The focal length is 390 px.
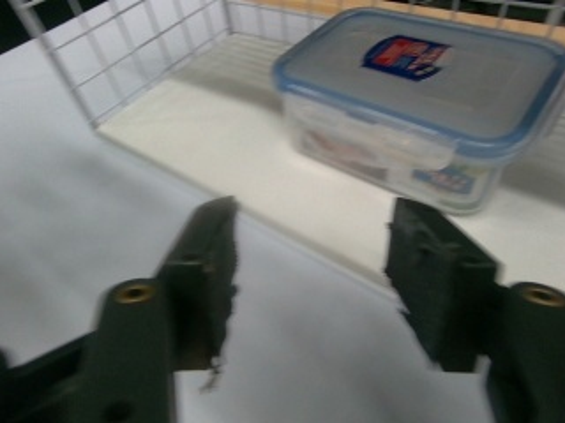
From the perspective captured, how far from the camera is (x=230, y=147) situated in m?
0.240

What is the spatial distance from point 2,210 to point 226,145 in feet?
0.504

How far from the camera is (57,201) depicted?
24.5 cm

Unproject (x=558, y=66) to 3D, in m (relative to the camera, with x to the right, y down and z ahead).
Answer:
(0.122, -0.064, 0.171)

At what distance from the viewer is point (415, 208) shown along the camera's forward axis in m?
0.083

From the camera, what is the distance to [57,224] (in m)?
0.232

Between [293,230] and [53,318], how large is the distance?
12.9 centimetres

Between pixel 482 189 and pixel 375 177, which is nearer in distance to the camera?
pixel 482 189

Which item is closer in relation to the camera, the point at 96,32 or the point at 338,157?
the point at 338,157

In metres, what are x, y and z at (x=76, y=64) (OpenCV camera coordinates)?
(-0.201, -0.145, 0.369)

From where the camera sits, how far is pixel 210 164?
23.2 centimetres

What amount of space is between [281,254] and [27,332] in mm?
132

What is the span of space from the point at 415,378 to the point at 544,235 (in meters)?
0.088

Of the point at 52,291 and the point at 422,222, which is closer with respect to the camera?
the point at 422,222

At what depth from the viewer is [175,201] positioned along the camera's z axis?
233mm

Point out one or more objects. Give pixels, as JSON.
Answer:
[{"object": "clear plastic box", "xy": [421, 110]}]

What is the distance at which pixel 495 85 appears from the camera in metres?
0.165

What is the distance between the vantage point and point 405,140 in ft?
0.539
